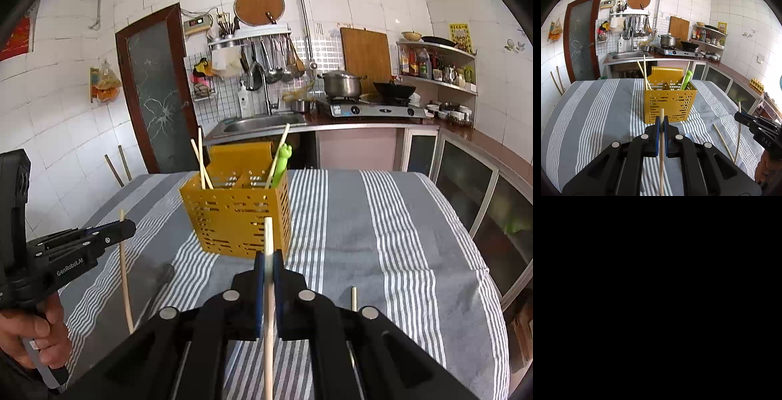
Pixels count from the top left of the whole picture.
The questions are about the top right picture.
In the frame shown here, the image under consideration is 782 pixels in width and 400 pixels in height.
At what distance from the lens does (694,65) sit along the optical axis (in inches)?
50.77

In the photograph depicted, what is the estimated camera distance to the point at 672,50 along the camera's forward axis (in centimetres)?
109.6

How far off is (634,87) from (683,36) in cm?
161.4

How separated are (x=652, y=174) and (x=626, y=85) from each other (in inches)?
16.27

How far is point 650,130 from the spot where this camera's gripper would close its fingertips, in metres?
0.038

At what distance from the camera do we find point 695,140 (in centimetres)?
26.1

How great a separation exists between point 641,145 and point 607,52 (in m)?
1.528

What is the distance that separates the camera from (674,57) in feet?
3.613

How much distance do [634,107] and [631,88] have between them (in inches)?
5.26

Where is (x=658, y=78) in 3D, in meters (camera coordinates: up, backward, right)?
(0.057, -0.294, -0.009)

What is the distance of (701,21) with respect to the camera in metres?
1.415

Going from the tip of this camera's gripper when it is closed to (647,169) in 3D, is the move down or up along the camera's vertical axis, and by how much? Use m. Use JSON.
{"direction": "down", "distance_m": 0.148}

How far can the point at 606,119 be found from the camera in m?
0.277

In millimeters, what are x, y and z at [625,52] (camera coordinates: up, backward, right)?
(625, -1159, -509)

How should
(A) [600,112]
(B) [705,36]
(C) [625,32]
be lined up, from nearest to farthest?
(A) [600,112], (C) [625,32], (B) [705,36]

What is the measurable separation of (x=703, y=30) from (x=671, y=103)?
1943mm

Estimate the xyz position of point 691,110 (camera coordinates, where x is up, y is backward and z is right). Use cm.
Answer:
(-5.9, -37.3, 12.7)

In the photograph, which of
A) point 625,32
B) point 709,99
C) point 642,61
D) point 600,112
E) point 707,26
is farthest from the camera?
point 707,26

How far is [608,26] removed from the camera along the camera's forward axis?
0.811 m

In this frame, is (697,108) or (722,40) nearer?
(697,108)

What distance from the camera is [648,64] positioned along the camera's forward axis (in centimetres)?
114.9

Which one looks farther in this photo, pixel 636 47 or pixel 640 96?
pixel 636 47

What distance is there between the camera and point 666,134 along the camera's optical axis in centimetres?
8.5

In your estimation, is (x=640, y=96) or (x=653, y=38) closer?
(x=640, y=96)

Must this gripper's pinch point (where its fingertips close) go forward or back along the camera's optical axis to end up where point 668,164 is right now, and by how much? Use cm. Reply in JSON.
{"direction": "forward", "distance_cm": 6.5}

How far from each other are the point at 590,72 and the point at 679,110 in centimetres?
159.0

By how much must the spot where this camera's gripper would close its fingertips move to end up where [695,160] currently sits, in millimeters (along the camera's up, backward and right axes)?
(-10, 80, 24)
